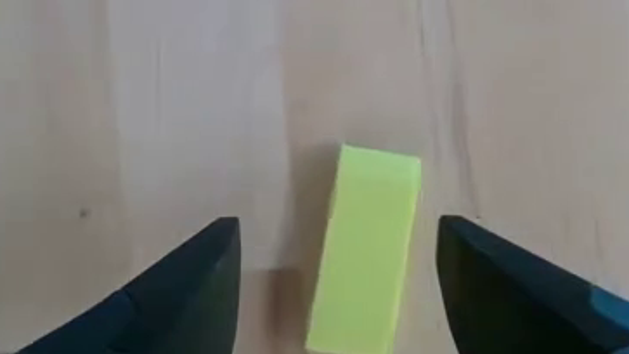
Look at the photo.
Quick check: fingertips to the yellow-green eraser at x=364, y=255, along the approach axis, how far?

2 cm

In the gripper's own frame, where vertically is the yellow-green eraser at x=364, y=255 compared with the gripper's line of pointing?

Down: 2 cm

